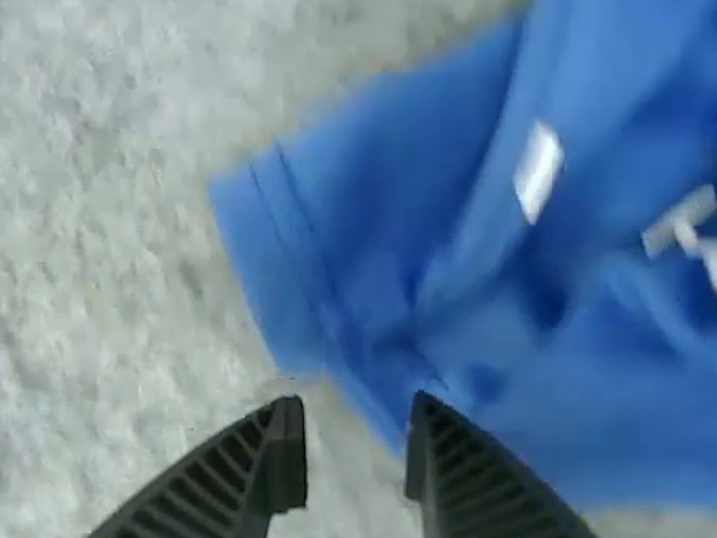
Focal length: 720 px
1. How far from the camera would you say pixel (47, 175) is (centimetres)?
About 18.7cm.
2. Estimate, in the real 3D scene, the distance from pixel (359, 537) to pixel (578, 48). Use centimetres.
About 11.8cm.
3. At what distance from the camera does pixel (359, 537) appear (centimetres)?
About 17.0cm.
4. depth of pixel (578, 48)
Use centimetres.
About 14.7cm.
